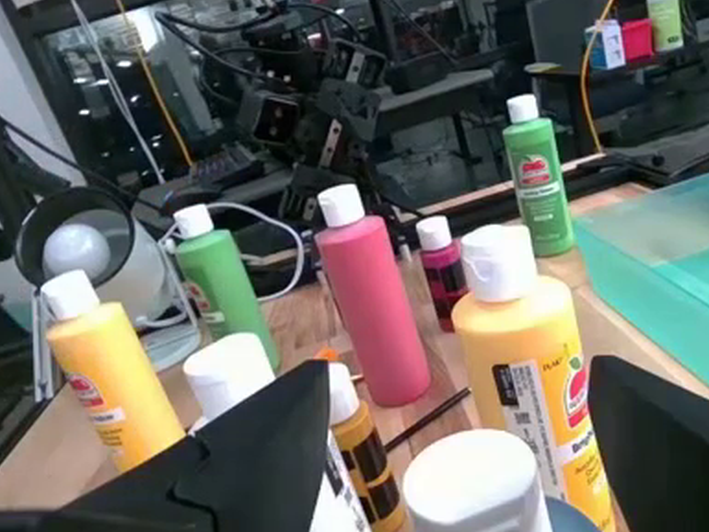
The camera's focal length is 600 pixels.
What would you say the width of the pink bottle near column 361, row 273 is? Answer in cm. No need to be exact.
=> 5 centimeters
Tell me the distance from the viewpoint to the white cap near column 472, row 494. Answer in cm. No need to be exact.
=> 12 centimeters
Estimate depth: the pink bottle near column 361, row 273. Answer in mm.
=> 404 millimeters
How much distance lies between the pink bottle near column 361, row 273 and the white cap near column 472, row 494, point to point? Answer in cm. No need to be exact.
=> 29 centimeters
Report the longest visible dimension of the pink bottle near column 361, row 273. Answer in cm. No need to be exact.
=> 17 centimeters
